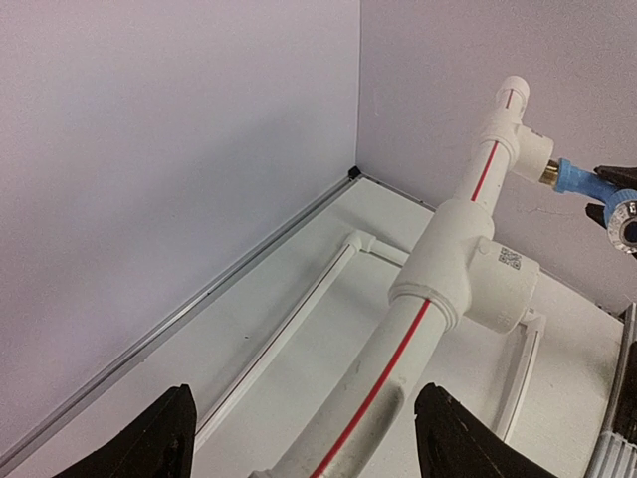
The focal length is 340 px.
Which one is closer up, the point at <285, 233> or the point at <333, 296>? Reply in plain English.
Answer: Closer: the point at <333, 296>
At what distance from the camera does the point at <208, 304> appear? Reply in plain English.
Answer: Close to 592 mm.
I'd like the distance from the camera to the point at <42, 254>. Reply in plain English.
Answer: Approximately 347 mm.
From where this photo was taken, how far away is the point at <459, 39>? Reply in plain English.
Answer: It's 486 mm away.
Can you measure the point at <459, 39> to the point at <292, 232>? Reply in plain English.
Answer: Around 500 mm.
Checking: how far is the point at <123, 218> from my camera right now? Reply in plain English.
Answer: About 430 mm from the camera.
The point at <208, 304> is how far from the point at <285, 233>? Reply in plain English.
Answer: I'd say 219 mm.
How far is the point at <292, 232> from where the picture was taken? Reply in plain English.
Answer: Looks like 706 mm.
